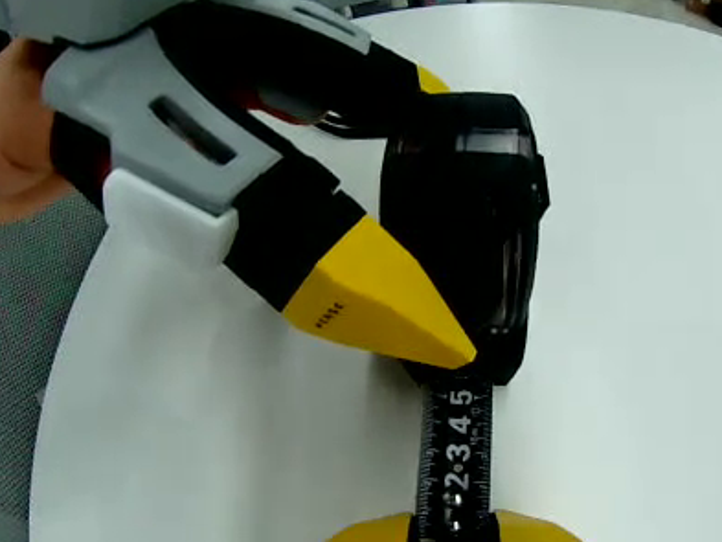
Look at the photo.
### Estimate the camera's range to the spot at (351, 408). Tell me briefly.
In camera coordinates, the spot at (351, 408) has a depth of 146 millimetres.

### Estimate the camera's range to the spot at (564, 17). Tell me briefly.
In camera coordinates, the spot at (564, 17) has a depth of 352 millimetres.

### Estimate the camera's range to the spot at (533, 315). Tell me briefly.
In camera coordinates, the spot at (533, 315) has a depth of 146 millimetres.

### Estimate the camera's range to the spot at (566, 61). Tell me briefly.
In camera coordinates, the spot at (566, 61) has a depth of 274 millimetres.

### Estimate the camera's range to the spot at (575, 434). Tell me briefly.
In camera coordinates, the spot at (575, 434) has a depth of 114 millimetres.

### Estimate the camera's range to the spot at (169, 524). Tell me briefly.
In camera coordinates, the spot at (169, 524) has a depth of 138 millimetres.

